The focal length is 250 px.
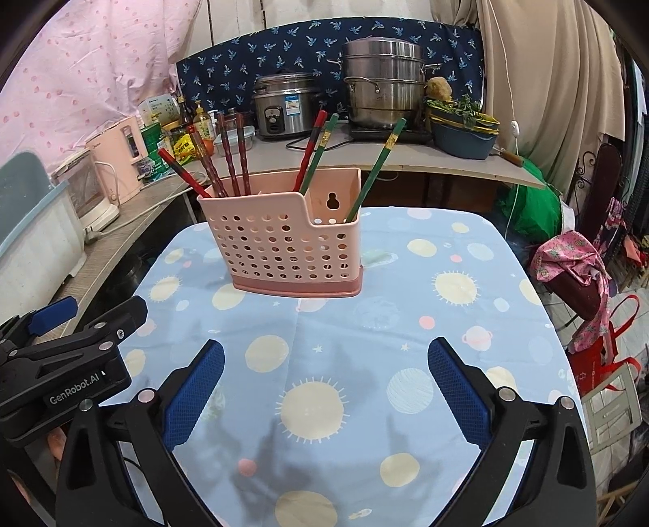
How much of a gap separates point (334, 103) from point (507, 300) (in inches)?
43.20

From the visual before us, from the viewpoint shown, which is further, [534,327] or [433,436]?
[534,327]

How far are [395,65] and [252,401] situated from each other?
86.2 centimetres

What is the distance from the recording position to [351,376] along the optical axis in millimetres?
240

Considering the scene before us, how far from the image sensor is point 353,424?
0.668ft

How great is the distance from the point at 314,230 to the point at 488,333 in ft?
0.777

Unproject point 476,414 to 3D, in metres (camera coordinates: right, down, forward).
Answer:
(0.050, 0.047, 0.063)

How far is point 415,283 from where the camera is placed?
32.2cm

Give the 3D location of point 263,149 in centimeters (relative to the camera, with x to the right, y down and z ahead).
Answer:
(-21.5, -42.0, 76.6)

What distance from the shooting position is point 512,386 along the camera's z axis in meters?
0.197

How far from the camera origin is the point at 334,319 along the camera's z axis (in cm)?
29.6

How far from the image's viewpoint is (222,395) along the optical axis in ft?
0.764

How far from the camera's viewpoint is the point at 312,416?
0.213m

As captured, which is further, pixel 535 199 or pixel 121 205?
pixel 535 199

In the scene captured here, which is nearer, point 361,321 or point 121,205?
point 361,321

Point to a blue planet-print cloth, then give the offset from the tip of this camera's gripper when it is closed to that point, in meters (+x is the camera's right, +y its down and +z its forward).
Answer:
(406, 324), offset (0.092, 0.024, 0.148)

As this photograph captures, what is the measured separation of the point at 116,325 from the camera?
9.7 centimetres

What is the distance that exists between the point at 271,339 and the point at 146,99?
1182 mm
